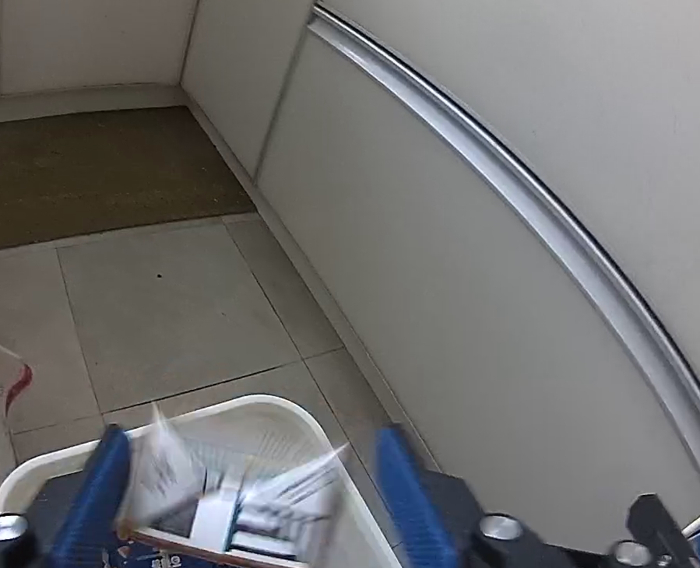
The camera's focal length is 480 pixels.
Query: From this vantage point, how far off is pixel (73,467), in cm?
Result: ~23.0 cm.
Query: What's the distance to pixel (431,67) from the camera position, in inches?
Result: ~18.0 in.
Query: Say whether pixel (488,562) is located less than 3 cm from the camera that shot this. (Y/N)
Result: N.
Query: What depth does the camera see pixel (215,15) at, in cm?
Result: ~77.0 cm.
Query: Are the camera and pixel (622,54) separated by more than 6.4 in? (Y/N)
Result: Y.
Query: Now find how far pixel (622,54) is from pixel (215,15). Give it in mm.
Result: ~725 mm.
